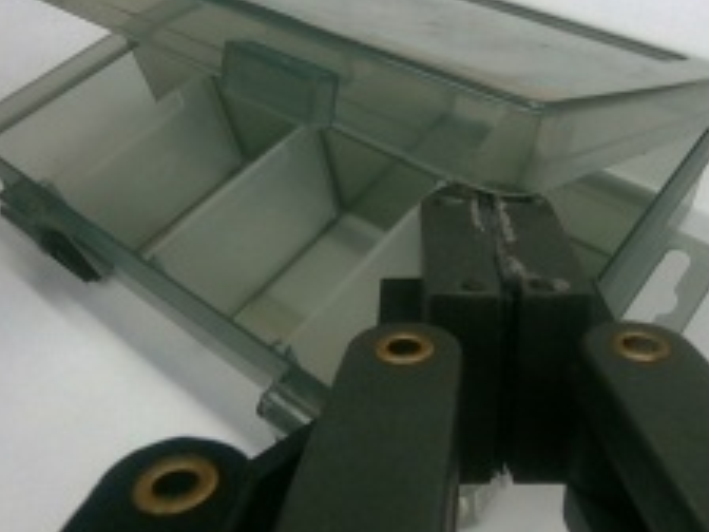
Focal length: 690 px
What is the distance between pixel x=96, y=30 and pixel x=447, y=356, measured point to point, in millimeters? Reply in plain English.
The actual distance between pixel x=96, y=30 and pixel x=447, y=356 is close to 320 mm.
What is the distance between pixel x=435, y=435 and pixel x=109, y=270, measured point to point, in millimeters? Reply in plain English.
The actual distance between pixel x=435, y=435 and pixel x=109, y=270 is close to 186 mm.
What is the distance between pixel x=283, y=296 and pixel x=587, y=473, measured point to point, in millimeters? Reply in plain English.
The actual distance between pixel x=283, y=296 and pixel x=587, y=473 is close to 148 mm.
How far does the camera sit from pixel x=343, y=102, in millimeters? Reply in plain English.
The distance between the camera and pixel x=343, y=102 comes out to 100 mm.
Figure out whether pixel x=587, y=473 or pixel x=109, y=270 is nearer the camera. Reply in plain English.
In this photo, of pixel x=109, y=270 and pixel x=587, y=473, the one closer to the camera is pixel x=587, y=473.
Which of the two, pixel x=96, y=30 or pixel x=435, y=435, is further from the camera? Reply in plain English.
As for pixel x=96, y=30 and pixel x=435, y=435, the farther away is pixel x=96, y=30.
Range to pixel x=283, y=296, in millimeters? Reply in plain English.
From the viewpoint of this photo, pixel x=283, y=296 is 215 mm away.
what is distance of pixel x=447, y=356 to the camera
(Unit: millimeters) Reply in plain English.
Pixel x=447, y=356 lies at roughly 72 mm from the camera.
